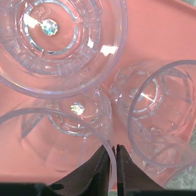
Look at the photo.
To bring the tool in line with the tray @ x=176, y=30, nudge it right.
